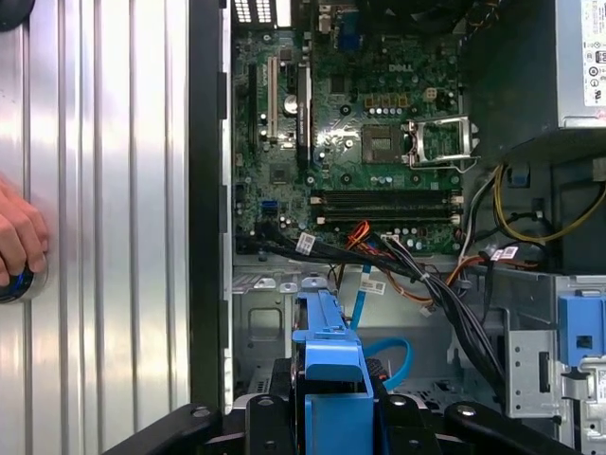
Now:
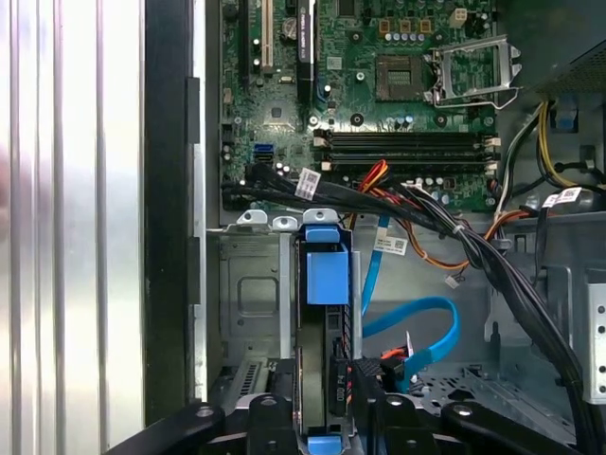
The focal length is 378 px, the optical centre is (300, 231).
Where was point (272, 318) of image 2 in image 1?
[276, 341]
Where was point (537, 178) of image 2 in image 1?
[494, 227]
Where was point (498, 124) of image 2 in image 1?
[464, 180]
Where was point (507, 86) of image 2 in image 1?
[468, 156]
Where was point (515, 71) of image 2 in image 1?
[474, 144]
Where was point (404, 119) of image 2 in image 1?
[385, 179]
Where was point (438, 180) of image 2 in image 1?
[413, 230]
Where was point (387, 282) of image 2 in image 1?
[372, 311]
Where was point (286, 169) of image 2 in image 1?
[288, 221]
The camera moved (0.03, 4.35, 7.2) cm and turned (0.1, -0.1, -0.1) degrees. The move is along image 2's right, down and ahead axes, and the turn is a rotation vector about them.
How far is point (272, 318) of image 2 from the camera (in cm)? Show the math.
In image 1: (276, 341)
Lens distortion: small
Corrected for the turn = (276, 341) rotated by (-0.1, 0.1, 0.1) degrees = (276, 342)
Shift in y = 342 - 318 = 24 px
Pixels from centre = 342 - 231 = 111 px
Depth = (focal length * move down - pixels from centre * move ahead) / shift = (378 * 4.35 - 111 * 7.2) / 24 = (1644.3 - 799.2) / 24 = 845.1 / 24 = 35.2 cm
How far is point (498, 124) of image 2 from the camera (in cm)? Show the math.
In image 1: (464, 180)
Lens distortion: small
Corrected for the turn = (464, 180) rotated by (-0.1, 0.1, 0.1) degrees = (465, 181)
Shift in y = 181 - 124 = 57 px
Pixels from centre = 181 - 231 = -50 px
Depth = (focal length * move down - pixels from centre * move ahead) / shift = (378 * 4.35 - (-50) * 7.2) / 57 = (1644.3 - (-360)) / 57 = 2004.3 / 57 = 35.2 cm
